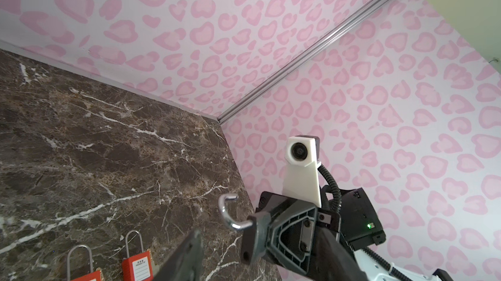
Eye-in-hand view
1. To line the hand up with the red padlock at [136, 265], how far left or right, and how far up or down? No need to be exact. Reply in plain English.
Move 202 mm left and 258 mm down to align with the red padlock at [136, 265].
2. sideways offset the marble vs gripper
No need to be exact. Reply in plain English.
For the marble: 303 mm left.
3. How far forward is the red padlock at [136, 265], measured from the fingertips along where the gripper points? No need to be exact. Reply in plain English.
That'd be 143 mm.
4. If the hand keeps moving straight where it points, how far until the fingertips are level with the marble? No need to be exact. Reply in plain English.
I'd say 261 mm.
